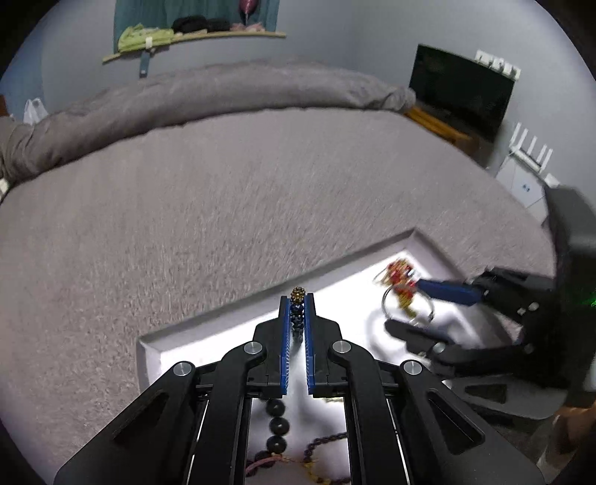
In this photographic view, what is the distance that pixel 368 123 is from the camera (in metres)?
0.567

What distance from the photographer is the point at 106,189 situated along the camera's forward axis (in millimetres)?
290

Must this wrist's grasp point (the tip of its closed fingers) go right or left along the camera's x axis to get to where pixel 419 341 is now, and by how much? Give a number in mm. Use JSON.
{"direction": "right", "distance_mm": 78}

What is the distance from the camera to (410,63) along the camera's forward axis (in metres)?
1.201

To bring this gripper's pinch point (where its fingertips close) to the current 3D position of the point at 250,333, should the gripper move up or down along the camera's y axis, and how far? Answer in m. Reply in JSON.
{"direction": "down", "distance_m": 0.036}

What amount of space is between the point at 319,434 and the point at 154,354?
0.465 ft

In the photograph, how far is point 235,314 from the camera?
169mm

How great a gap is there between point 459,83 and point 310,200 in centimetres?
139.9

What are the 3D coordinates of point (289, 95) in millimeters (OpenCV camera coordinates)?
(-26, -430, 551)

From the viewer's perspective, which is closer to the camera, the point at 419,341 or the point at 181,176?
the point at 419,341

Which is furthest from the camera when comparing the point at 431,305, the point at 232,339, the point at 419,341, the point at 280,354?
the point at 431,305

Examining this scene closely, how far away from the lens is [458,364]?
0.301 feet

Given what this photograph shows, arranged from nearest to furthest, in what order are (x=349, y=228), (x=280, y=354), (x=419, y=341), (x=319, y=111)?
(x=280, y=354) → (x=419, y=341) → (x=349, y=228) → (x=319, y=111)

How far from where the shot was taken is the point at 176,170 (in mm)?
330

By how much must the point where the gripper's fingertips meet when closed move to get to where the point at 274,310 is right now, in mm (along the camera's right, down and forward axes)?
(-20, 20, 60)

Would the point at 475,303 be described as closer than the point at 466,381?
No

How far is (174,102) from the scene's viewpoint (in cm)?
43.7

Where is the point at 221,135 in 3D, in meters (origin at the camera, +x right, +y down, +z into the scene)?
(-0.164, -0.237, 0.428)

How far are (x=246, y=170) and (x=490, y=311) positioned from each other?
371 millimetres

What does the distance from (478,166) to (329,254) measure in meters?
0.627

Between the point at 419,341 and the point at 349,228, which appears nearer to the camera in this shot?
the point at 419,341

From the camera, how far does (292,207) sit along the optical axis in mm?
287

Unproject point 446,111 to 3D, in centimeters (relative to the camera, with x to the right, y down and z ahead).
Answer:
(92.0, -83.9, 102.1)

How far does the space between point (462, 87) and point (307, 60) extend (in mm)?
928

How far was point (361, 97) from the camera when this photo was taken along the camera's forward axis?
24.98 inches

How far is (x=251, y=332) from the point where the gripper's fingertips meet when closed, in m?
0.070

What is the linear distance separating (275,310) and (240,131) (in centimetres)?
40.9
